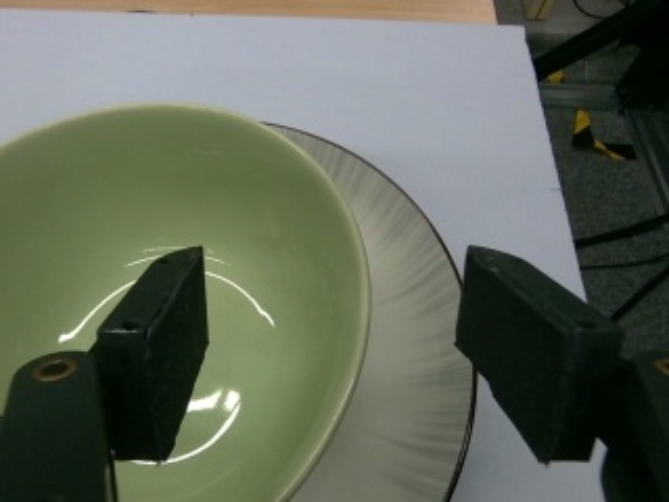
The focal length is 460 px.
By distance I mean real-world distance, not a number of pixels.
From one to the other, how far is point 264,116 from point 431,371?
0.15 meters

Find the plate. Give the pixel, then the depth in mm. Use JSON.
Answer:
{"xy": [421, 354], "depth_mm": 153}

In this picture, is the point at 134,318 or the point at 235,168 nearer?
the point at 134,318

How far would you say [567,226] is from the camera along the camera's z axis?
0.20m

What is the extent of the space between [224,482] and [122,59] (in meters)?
0.23

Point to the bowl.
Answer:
(111, 304)

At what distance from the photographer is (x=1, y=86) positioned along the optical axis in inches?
9.28

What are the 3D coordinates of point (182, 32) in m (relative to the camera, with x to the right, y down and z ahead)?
(-0.091, -0.132, 0.265)

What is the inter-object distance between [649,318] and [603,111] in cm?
47.7

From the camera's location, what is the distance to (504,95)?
0.794ft

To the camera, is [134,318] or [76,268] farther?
[76,268]

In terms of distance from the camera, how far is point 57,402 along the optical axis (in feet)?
0.17

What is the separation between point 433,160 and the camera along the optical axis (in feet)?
0.71

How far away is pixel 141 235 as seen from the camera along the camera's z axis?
150mm

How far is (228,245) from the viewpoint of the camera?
6.07 inches

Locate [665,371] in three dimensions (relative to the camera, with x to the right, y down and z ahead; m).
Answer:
(0.044, 0.016, 0.064)

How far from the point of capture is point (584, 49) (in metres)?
0.96

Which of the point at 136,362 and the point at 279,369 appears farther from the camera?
the point at 279,369

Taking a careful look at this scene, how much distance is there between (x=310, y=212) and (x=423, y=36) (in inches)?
7.48
